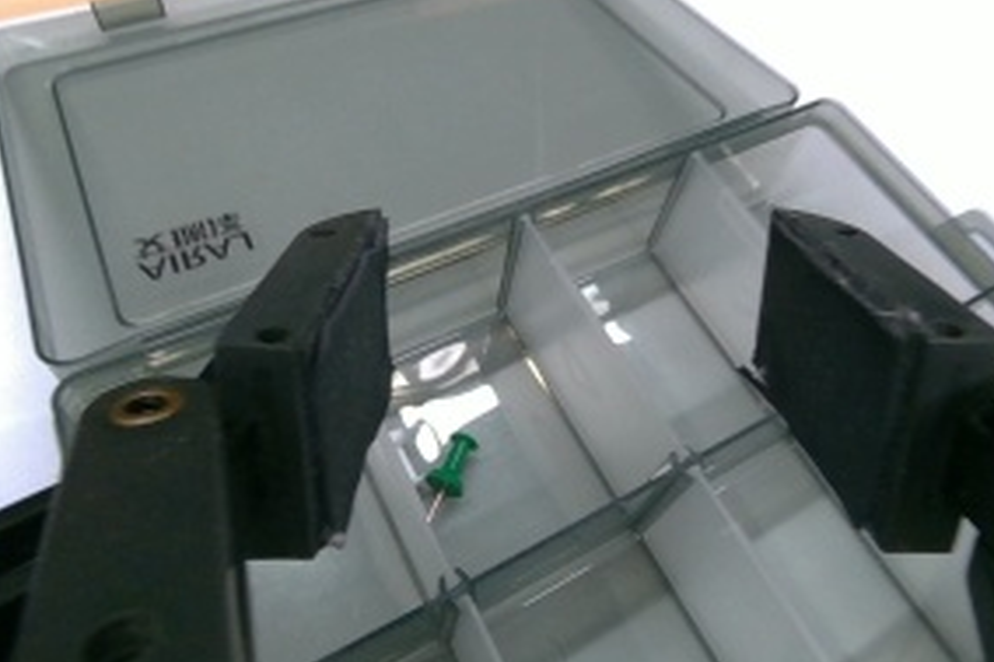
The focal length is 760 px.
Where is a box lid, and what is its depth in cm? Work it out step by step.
Location: (421, 78)
Edge pixels: (16, 204), (698, 18)
Span in the image = sqrt((698 - 16)^2 + (204 - 18)^2) = 707 px
True span: about 20.0 cm
Distance = focal length * true span / span in the image = 760 * 20.0 / 707 = 21.5 cm
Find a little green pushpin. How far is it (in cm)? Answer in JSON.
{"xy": [442, 478], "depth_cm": 16.8}
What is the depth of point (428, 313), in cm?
19.4
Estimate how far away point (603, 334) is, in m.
0.15
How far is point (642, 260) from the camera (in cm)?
21.4
